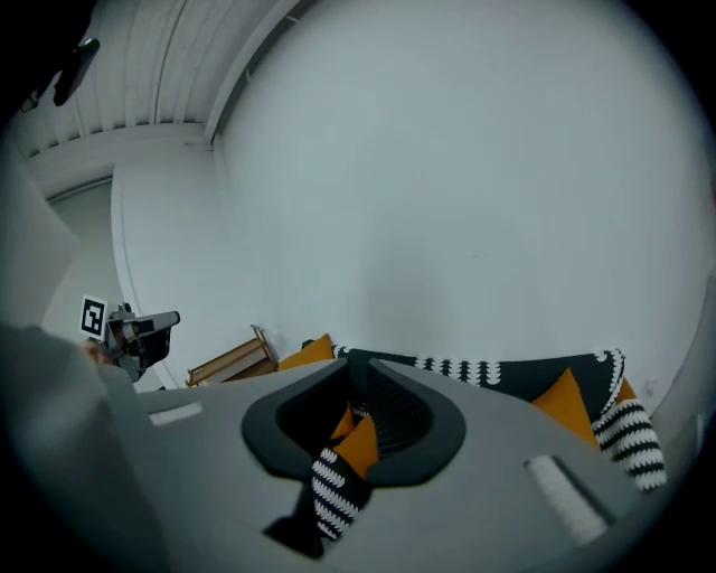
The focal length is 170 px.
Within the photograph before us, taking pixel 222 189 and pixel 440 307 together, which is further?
pixel 222 189

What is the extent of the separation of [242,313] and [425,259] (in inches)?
61.01

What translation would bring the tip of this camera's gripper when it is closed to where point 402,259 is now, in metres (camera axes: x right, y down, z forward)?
(0.158, -0.137, 0.451)

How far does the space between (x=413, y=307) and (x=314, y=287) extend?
513 mm

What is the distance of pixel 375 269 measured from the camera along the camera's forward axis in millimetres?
631

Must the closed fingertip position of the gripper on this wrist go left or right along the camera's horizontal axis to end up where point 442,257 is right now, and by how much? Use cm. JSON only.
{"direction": "right", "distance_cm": 26.6}

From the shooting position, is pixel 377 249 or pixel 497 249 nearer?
pixel 497 249

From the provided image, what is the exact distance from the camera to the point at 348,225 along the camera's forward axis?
0.637m

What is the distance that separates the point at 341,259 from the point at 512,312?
64.3cm

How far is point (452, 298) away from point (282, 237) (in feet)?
2.938

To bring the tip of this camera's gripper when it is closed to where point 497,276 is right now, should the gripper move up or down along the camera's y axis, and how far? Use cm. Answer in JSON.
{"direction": "up", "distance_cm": 7.3}

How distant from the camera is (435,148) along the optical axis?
38.4cm

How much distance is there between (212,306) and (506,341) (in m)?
1.854

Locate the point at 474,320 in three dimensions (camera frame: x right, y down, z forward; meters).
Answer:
(0.376, 0.117, 0.472)

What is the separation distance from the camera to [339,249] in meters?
0.700

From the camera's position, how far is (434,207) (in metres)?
0.448

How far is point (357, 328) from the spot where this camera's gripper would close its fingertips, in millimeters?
697

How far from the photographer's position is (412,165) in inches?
17.25

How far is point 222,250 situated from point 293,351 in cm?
110.0

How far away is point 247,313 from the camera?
4.551 ft

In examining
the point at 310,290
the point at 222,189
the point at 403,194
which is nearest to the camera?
the point at 403,194

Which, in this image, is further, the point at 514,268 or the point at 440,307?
the point at 440,307

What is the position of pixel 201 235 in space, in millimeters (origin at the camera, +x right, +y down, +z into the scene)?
(-1336, -416, 1125)

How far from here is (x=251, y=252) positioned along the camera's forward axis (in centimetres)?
121.6

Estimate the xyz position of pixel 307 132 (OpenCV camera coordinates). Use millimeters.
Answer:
(-227, -685, 599)

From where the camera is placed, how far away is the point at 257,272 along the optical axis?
1241 millimetres

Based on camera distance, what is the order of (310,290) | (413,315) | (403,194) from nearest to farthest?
(403,194) < (413,315) < (310,290)
